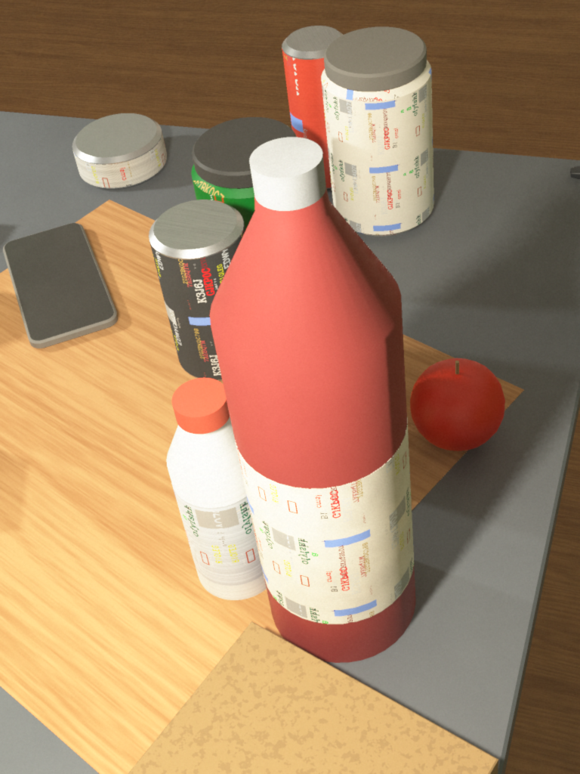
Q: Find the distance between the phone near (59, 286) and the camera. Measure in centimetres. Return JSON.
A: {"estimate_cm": 89.5}
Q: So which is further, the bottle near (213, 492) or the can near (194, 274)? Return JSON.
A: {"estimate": "can"}
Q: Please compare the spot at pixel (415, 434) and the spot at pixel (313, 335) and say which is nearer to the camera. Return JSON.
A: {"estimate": "spot at pixel (313, 335)"}
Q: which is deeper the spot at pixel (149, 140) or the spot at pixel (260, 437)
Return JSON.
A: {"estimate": "spot at pixel (149, 140)"}
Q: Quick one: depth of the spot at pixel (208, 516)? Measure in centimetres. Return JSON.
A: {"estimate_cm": 60.5}
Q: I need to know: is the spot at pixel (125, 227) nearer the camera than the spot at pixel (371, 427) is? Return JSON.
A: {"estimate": false}
